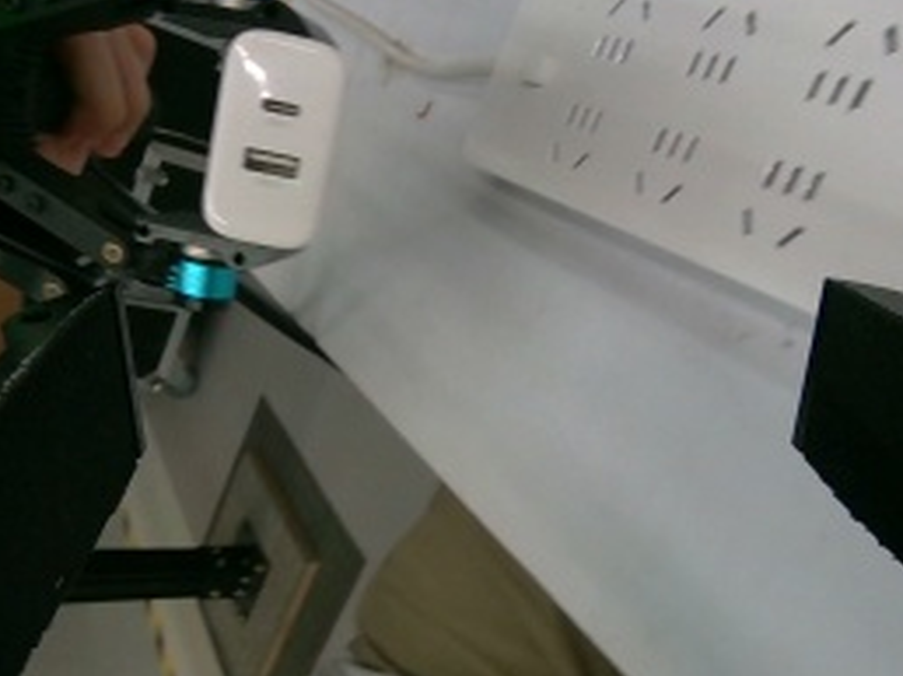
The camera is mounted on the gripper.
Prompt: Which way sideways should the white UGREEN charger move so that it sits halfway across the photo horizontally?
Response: right

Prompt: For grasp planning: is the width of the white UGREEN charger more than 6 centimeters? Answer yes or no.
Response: no

